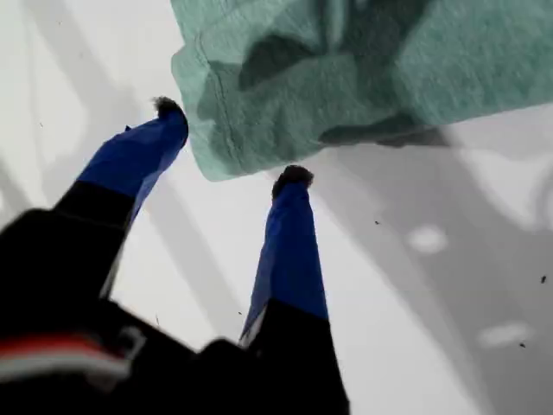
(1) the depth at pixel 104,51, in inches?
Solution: 7.7 inches
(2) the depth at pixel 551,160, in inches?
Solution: 5.1 inches
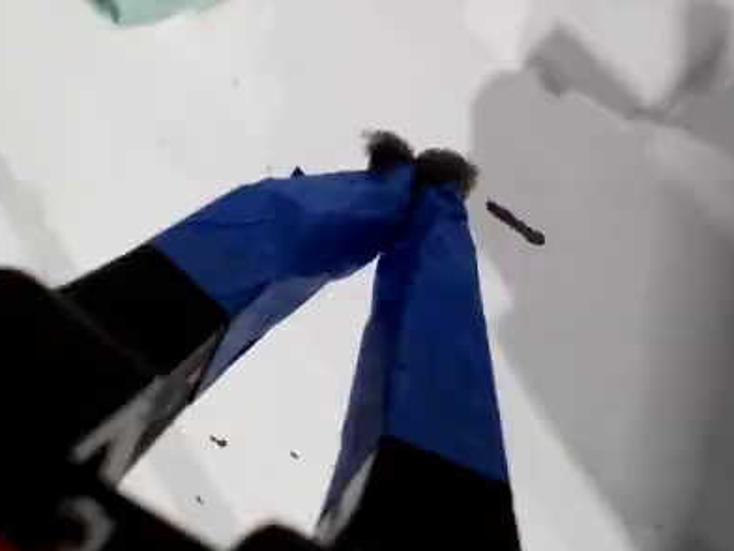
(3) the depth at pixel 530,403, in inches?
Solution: 7.6 inches
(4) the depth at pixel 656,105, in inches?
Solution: 6.4 inches
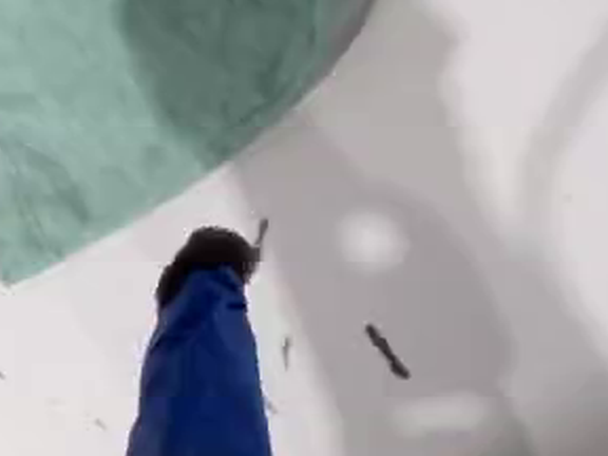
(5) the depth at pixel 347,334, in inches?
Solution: 9.9 inches
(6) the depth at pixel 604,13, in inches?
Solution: 8.2 inches
